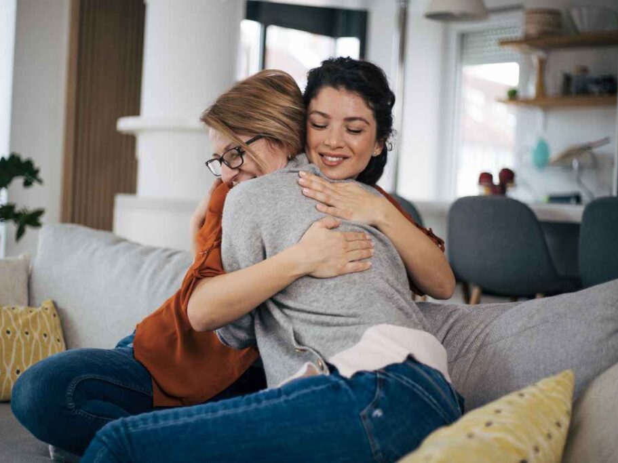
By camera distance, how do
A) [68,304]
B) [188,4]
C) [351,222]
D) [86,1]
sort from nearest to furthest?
[351,222]
[68,304]
[188,4]
[86,1]

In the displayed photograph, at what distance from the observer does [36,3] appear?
5.66 meters

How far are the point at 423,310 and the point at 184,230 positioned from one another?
195cm

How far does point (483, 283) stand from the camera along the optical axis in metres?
3.53

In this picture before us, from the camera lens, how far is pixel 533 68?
18.9 feet

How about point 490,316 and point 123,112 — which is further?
point 123,112

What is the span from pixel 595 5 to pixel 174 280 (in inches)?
174

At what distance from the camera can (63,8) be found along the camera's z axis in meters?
5.84

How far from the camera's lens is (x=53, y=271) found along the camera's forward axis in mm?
2316

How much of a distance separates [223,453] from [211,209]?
21.4 inches

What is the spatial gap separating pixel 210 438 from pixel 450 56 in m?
5.86

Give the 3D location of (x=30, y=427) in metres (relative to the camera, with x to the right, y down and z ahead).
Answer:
(-0.56, 0.39, 1.55)

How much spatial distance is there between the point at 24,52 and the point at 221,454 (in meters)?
5.21

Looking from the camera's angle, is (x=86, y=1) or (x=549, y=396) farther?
(x=86, y=1)

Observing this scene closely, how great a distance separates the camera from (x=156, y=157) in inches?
137

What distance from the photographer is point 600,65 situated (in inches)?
213

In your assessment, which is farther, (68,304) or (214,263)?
(68,304)

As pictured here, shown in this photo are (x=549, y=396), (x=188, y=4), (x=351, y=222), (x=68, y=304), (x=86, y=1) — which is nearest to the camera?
(x=549, y=396)

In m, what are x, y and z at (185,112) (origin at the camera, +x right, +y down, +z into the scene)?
(-0.55, -0.53, 3.48)

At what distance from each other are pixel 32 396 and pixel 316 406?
0.68 m

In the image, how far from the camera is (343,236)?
1.30 m

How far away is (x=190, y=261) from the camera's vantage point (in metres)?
2.15

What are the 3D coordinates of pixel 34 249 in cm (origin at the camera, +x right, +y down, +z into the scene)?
(-206, 14, 581)
